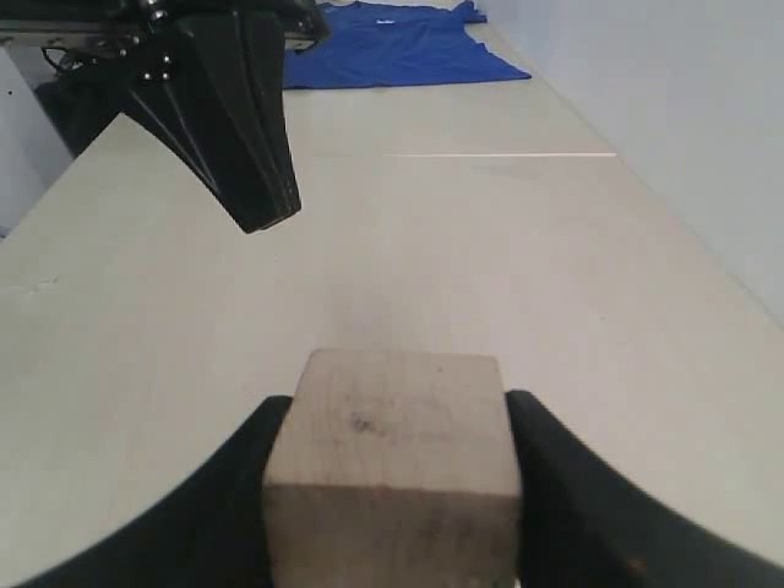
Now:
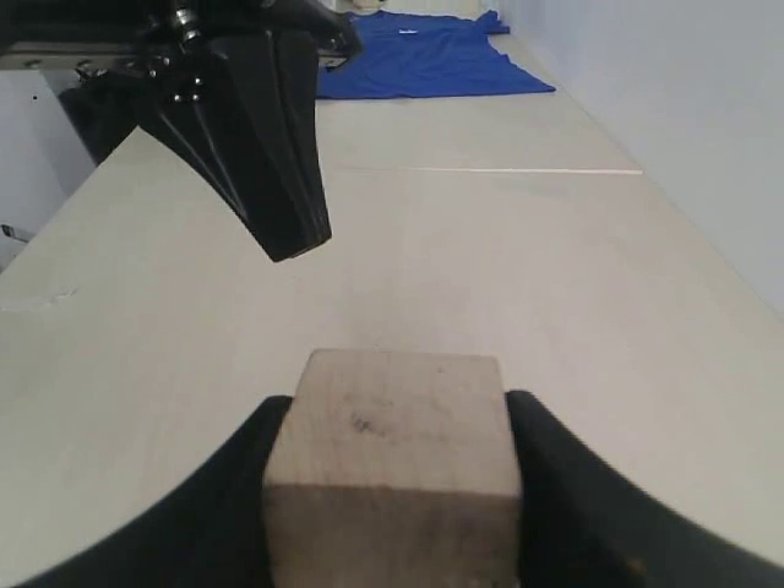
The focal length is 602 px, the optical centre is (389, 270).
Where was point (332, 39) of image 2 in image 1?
[300, 22]
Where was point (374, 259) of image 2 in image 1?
[352, 244]
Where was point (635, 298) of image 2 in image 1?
[606, 276]
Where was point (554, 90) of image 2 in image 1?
[530, 77]
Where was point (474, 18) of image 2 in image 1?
[451, 8]
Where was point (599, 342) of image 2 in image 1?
[571, 318]
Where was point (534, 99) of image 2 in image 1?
[511, 86]
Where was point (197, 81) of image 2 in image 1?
[166, 59]
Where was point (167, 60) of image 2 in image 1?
[136, 39]
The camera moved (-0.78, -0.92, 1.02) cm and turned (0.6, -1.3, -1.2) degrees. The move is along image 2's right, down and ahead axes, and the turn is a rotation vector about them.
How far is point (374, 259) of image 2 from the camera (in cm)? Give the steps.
Same point in image 1: (352, 244)
Lens distortion: small
With the camera's turn undone = (352, 244) rotated by (-0.6, 1.3, 1.2) degrees = (366, 250)
Parallax in y = 250 - 259 = -9 px, too small to triangulate
Depth by eye: about 58.5 cm
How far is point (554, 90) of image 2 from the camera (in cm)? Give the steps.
Same point in image 1: (530, 77)
Lens distortion: small
With the camera's turn undone = (530, 77) rotated by (-0.6, 1.3, 1.2) degrees = (548, 86)
Parallax in x = 548 - 554 = -6 px, too small to triangulate
Depth by eye: about 104.3 cm
